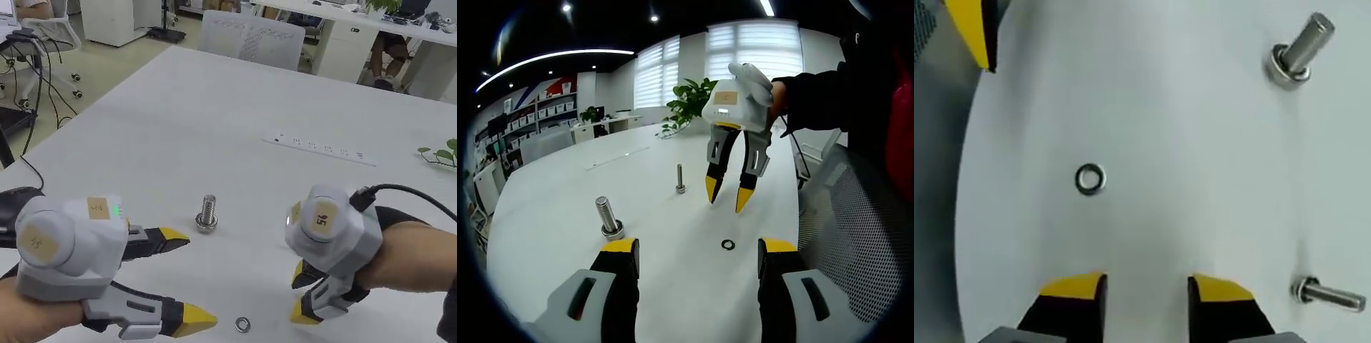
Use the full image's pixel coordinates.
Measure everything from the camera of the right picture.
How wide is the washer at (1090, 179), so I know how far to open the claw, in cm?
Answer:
The breadth of the washer at (1090, 179) is about 1.9 cm.
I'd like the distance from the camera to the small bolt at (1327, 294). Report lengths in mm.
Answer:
The estimated depth of the small bolt at (1327, 294) from the camera is 101 mm.
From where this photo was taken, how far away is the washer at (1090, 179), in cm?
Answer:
The z-distance from the camera to the washer at (1090, 179) is 15.0 cm.
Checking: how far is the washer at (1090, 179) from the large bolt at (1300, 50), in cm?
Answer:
The segment joining the washer at (1090, 179) and the large bolt at (1300, 50) has a length of 16.4 cm.
